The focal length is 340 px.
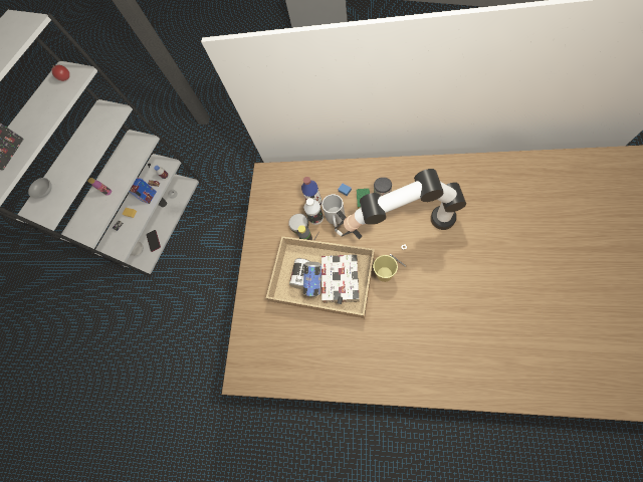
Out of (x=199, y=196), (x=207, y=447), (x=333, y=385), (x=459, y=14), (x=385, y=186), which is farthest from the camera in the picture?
(x=199, y=196)

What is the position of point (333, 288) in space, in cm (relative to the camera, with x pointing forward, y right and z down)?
(128.5, 4.4, 18.3)

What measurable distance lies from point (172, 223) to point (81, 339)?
922mm

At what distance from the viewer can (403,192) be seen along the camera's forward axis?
1.095 m

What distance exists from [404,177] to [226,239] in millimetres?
1300

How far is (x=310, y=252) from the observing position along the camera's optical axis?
1.413m

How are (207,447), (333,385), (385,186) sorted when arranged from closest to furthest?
(333,385) < (385,186) < (207,447)

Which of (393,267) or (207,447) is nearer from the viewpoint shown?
(393,267)

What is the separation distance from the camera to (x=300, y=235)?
4.464 ft

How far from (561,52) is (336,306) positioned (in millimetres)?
1177

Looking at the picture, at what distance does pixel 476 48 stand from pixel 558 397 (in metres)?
1.187

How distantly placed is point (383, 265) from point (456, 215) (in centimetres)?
36.1

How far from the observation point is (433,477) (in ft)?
5.299

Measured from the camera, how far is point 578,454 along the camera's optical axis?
1567 millimetres

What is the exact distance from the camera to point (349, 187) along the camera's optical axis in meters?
1.482

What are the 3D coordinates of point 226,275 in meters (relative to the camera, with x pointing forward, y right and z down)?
(2.162, -0.612, 0.223)

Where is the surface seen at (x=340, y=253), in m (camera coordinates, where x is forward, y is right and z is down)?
(1.392, 0.077, 0.052)

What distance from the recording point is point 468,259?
130.9 cm

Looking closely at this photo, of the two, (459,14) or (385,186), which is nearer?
(459,14)

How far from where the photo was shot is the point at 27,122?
1.483 m

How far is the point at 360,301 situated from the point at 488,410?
55.5 cm

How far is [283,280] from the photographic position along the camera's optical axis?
138.4 centimetres

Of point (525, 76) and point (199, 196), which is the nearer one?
point (525, 76)
